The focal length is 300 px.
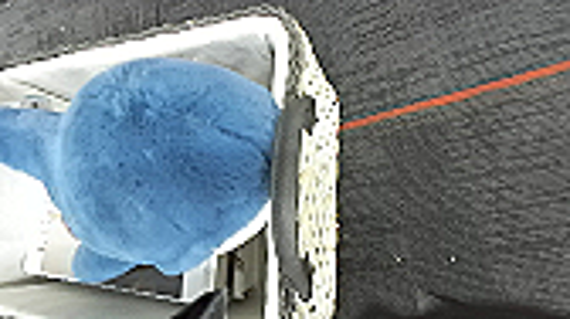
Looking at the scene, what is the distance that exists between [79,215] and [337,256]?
26.1 centimetres

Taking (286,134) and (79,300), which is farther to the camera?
(79,300)

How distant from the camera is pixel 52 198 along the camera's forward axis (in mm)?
261

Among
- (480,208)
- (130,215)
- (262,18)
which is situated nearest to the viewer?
(130,215)

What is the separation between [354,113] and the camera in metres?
0.362

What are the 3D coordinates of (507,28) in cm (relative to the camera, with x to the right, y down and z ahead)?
(25.1, -14.5, 31.9)

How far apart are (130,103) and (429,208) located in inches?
11.94

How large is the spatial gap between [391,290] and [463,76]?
0.815ft

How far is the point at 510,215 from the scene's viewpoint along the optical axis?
29.4 centimetres

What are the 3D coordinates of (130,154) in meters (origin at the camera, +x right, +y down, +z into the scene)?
(-0.077, -0.004, 0.156)

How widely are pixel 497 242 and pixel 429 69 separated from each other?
0.198 m

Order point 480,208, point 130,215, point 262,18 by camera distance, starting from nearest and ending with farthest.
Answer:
1. point 130,215
2. point 262,18
3. point 480,208

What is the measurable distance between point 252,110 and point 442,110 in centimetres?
25.6

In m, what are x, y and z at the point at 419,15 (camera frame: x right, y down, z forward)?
(0.171, -0.176, 0.353)

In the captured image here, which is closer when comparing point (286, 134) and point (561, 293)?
point (286, 134)

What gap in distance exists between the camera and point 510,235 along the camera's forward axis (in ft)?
0.956

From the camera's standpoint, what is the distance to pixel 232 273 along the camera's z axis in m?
0.308

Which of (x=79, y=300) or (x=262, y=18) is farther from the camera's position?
(x=79, y=300)

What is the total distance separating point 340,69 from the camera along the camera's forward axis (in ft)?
1.235

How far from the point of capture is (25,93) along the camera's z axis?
0.363 m

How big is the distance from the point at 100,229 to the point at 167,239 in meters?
0.054

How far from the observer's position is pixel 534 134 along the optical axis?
0.297 meters

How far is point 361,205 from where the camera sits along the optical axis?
1.128 feet
